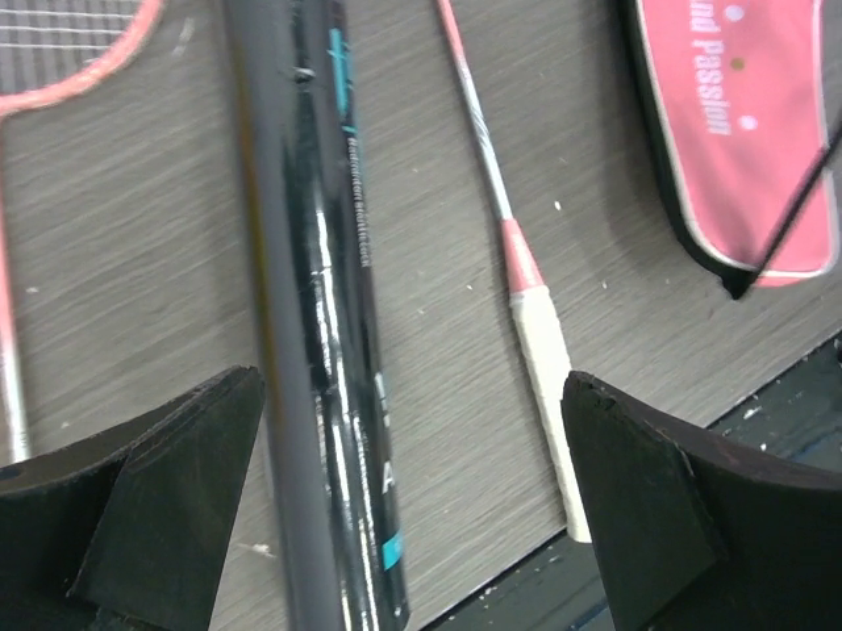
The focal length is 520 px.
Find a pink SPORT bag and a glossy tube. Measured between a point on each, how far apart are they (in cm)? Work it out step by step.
Pink SPORT bag: at (726, 71), depth ≈ 31.6 cm
Glossy tube: at (291, 78), depth ≈ 23.3 cm
Offset across the image ≈ 25.2 cm
Depth offset = 31.6 - 23.3 = 8.3 cm
Distance = √(offset across the image² + depth offset²) = √(25.2² + 8.3²) = 26.5 cm
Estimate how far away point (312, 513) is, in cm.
24.7
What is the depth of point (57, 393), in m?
0.271
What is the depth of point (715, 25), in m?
0.324
